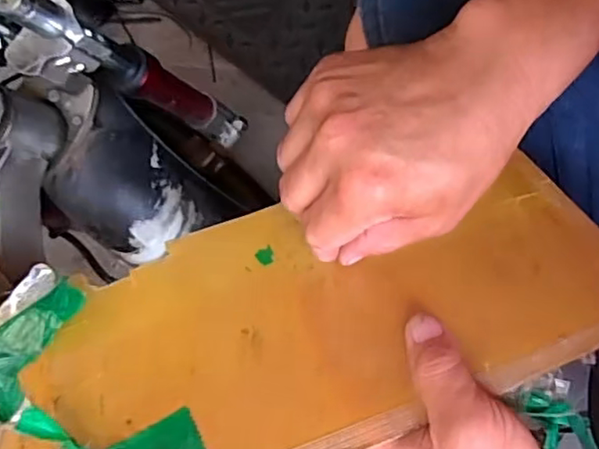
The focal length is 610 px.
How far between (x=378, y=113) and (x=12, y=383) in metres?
0.234

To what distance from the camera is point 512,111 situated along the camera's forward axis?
0.281m

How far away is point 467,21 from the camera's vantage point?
0.961ft

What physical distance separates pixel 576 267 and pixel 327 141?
6.73 inches

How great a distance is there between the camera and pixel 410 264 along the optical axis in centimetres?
35.3

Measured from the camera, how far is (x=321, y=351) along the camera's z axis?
0.321 meters

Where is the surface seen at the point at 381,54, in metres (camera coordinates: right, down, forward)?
(0.042, -0.084, 0.303)

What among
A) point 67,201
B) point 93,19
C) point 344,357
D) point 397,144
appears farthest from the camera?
point 93,19

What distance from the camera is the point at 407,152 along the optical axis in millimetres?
273

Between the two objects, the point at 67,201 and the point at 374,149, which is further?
the point at 67,201

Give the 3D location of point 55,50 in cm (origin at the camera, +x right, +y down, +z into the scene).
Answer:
(-17.4, -12.6, 48.3)

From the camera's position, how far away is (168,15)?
99.5 cm

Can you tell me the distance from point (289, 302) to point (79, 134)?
0.279 m

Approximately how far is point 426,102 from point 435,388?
0.446ft

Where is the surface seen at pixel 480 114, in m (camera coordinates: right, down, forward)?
(0.086, -0.051, 0.278)

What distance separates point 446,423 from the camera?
0.273m

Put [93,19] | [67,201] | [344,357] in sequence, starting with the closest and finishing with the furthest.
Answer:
1. [344,357]
2. [67,201]
3. [93,19]

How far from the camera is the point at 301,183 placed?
0.311m

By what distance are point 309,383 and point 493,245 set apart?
0.457 ft

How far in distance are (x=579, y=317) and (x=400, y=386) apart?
0.106 metres

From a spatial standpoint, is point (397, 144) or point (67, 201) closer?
point (397, 144)

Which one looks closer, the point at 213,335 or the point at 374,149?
the point at 374,149

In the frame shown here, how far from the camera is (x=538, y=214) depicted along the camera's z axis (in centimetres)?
36.8
